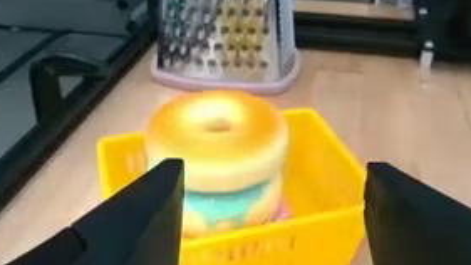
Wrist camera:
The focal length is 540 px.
Hey, how wide's the donut @ (218,128)? (in cm) Leave out the unit.
8
Say the depth of the yellow basket @ (247,259). (in cm) Leave out the unit.
29
How long would a straight line from the yellow basket @ (247,259) to the donut @ (218,128) be? (in cm) Leave out the unit.
7
